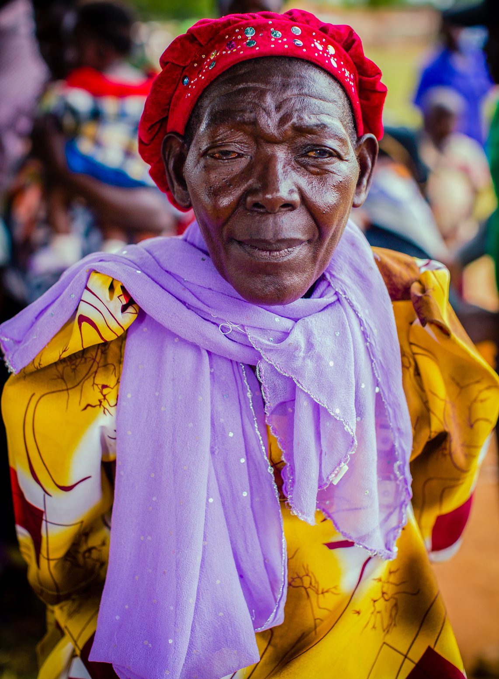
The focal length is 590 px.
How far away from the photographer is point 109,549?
1385mm

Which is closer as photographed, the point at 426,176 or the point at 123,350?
the point at 123,350

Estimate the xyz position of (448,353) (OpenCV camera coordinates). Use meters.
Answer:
(0.50, 0.03, 1.48)

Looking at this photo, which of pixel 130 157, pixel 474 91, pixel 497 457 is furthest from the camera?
pixel 474 91

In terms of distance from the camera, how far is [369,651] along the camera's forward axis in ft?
4.60

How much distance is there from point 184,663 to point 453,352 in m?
0.95

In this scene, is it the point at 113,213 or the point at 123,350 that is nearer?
the point at 123,350

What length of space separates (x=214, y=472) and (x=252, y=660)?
1.31ft

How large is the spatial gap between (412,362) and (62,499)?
921 mm

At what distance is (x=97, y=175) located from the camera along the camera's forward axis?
3186mm

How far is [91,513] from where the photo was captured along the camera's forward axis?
55.2 inches

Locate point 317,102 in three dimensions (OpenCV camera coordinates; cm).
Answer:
(14, -47, 116)

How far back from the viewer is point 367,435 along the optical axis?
1328mm

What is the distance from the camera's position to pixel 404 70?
18.5 metres

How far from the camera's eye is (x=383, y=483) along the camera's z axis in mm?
1447

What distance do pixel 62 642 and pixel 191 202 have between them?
116cm

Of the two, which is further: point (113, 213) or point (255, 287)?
point (113, 213)

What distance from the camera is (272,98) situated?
1143 mm

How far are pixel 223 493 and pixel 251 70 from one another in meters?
0.89

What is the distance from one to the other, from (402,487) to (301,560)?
30 cm

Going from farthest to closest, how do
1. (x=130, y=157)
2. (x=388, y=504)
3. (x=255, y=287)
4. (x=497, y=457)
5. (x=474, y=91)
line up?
(x=474, y=91) → (x=497, y=457) → (x=130, y=157) → (x=388, y=504) → (x=255, y=287)

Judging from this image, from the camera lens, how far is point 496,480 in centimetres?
396

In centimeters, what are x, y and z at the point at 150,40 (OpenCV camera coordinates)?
(-123, -369, 724)
